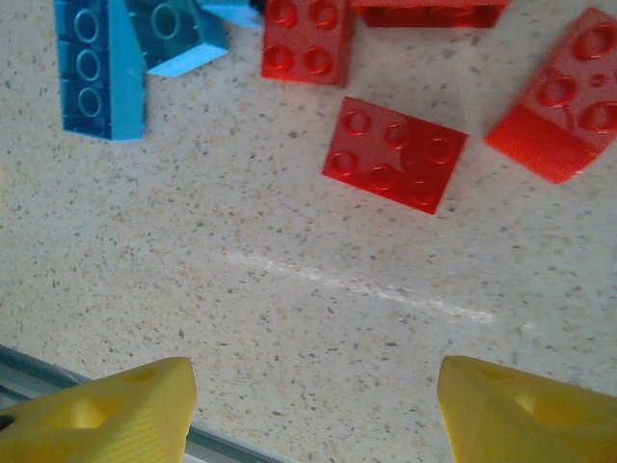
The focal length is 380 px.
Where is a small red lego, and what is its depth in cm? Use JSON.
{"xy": [307, 33], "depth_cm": 13.9}
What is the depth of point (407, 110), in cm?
15.4
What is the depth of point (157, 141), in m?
0.195
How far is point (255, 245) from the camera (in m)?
0.194
